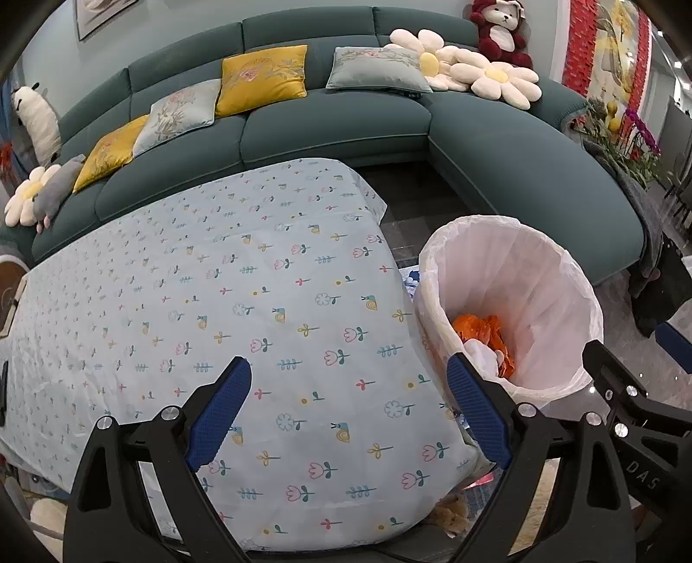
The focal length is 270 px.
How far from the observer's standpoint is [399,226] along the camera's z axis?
3.274 feet

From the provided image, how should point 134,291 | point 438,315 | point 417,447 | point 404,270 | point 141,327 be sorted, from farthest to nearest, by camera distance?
point 404,270, point 134,291, point 141,327, point 438,315, point 417,447

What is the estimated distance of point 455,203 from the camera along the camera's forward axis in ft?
3.502

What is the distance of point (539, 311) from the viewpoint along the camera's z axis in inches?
13.07

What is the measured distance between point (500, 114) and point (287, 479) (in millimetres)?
1212

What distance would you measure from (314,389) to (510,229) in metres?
0.326

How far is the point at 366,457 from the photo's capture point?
0.616 ft

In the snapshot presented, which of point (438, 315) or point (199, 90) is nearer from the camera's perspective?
point (438, 315)

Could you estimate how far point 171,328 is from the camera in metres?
0.271

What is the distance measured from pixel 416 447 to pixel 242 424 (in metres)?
0.157

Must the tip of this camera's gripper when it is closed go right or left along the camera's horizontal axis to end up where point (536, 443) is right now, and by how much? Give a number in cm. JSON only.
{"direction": "right", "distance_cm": 5.5}

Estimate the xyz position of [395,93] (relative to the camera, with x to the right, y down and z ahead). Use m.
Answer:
(0.200, -0.770, 0.890)

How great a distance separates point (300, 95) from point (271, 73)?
186mm

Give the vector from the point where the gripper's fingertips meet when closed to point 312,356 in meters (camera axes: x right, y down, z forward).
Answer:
(-0.033, 0.037, 0.117)

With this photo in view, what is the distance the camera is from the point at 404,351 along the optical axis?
0.244m

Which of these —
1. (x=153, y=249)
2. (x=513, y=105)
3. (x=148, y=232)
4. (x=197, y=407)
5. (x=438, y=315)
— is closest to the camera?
(x=197, y=407)

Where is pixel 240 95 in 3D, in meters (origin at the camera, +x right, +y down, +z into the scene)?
(-0.451, -0.779, 0.856)

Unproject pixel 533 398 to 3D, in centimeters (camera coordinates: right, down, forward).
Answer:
(16.2, 10.2, 17.4)

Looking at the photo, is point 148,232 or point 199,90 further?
point 199,90

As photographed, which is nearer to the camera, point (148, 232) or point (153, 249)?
point (153, 249)

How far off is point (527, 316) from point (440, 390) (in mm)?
256

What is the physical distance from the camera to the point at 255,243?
0.346 m

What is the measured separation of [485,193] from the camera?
0.620 metres

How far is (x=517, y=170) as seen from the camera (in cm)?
53.5

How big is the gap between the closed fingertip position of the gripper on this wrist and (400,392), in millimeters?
121

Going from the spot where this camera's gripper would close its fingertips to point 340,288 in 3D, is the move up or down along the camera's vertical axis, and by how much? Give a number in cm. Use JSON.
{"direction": "up", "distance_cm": 2.6}

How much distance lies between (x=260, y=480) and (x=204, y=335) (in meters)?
0.167
